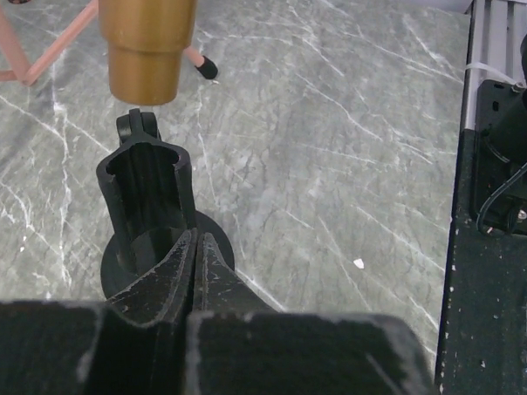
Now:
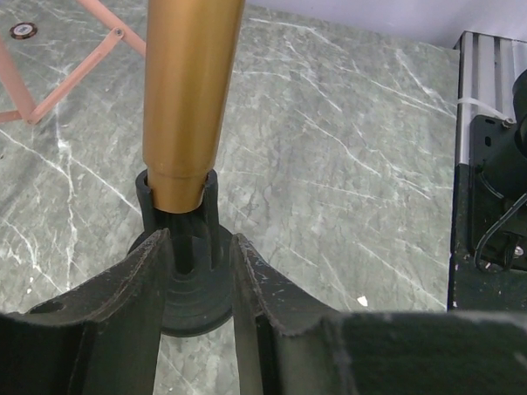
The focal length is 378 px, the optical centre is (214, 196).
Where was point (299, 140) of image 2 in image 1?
[299, 105]
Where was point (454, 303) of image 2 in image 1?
[452, 267]
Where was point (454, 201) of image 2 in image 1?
[457, 167]
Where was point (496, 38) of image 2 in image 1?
[510, 3]
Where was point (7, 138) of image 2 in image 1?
[3, 101]
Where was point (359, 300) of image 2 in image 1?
[355, 262]
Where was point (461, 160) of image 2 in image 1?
[467, 126]
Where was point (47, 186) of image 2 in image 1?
[42, 148]
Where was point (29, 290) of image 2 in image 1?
[22, 249]
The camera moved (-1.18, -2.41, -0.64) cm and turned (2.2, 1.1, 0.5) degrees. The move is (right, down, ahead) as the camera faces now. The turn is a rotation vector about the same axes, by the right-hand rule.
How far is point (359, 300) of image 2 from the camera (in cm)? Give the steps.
Match in image 1: (355, 262)
Lens distortion: small
With the camera's turn undone = (355, 262) rotated by (-2.2, -1.1, -0.5) degrees = (348, 275)
Shift in y = 275 - 300 = -25 px
Pixels from centre = 275 - 196 = 79 px
Depth = (focal length * move down - pixels from centre * move ahead) / shift = (378 * (-2.41) - 79 * (-0.64)) / (-25) = (-910.98 - (-50.56)) / (-25) = -860.42 / (-25) = 34.4 cm
